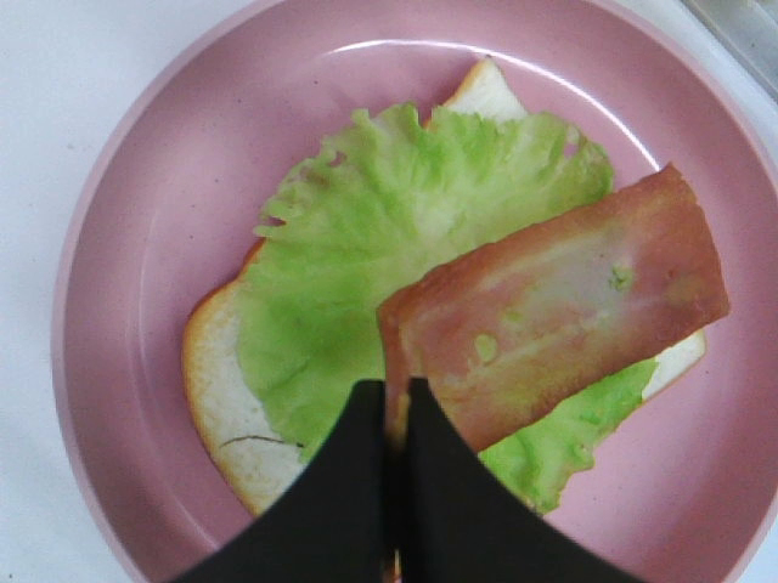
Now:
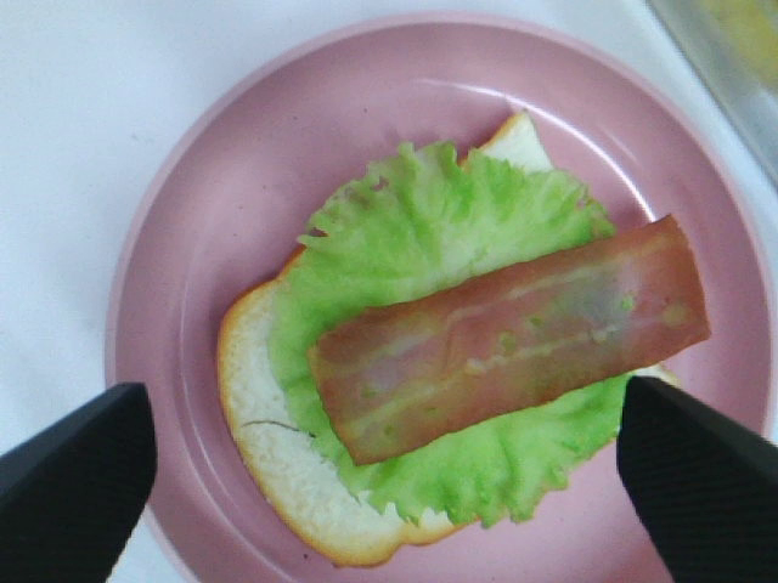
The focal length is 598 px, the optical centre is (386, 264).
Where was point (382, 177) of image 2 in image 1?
[339, 152]
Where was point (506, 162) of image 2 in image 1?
[476, 115]
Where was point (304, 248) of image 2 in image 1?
[263, 240]
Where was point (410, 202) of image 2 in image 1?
[373, 173]
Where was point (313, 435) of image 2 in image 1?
[301, 445]
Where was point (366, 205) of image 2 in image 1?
[325, 184]
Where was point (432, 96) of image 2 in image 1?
[385, 55]
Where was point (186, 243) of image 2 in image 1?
[135, 253]
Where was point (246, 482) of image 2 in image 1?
[238, 506]
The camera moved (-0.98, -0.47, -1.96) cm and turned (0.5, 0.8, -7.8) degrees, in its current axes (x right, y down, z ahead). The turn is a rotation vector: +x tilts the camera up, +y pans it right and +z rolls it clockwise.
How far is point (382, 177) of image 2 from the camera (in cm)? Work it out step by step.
Same point in image 1: (339, 152)
Lens distortion: small
With the camera's turn undone = (339, 152) rotated by (-0.5, -0.8, 7.8) degrees = (346, 151)
Shift in x = 346 - 382 = -36 px
Pixels from centre = 346 - 386 = -40 px
Depth = (focal length × move right - pixels from centre × move ahead) / shift = (598 × (-0.98) - (-40) × (-1.96)) / (-36) = (-586.04 - 78.4) / (-36) = -664.44 / (-36) = 18.5 cm
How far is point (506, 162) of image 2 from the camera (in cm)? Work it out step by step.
Same point in image 1: (476, 115)
Lens distortion: small
With the camera's turn undone = (476, 115) rotated by (-0.5, -0.8, 7.8) degrees = (486, 134)
Shift in y = 134 - 162 = -28 px
Pixels from centre = 134 - 264 = -130 px
Depth = (focal length × move down - pixels from centre × move ahead) / shift = (598 × (-0.47) - (-130) × (-1.96)) / (-28) = (-281.06 - 254.8) / (-28) = -535.86 / (-28) = 19.1 cm
